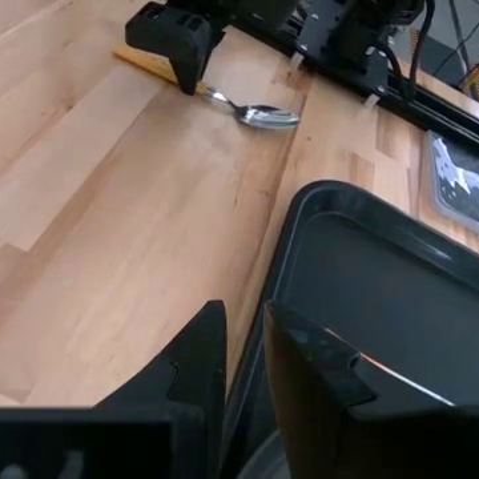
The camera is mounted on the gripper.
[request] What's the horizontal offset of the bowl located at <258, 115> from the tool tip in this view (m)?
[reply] Right by 0.039 metres
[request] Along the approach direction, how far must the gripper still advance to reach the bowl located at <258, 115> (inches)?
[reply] 14.0 inches
